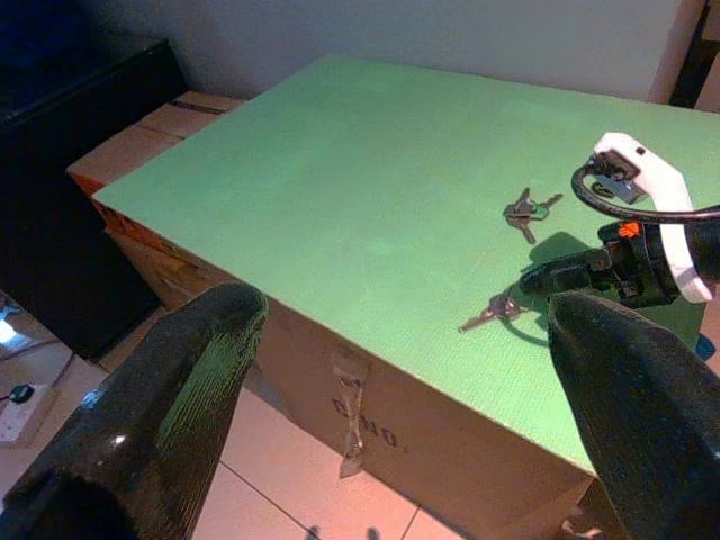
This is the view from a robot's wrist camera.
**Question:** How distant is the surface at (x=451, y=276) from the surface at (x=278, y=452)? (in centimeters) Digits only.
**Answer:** 61.0

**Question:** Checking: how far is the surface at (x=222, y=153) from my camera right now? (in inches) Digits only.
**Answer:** 22.3

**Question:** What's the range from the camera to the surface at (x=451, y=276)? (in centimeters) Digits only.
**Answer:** 38.7

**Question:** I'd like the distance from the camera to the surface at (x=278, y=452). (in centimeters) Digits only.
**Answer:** 84.5

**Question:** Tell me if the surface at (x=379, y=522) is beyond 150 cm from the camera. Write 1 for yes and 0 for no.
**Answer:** 0

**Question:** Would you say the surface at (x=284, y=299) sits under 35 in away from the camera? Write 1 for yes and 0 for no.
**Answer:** 1

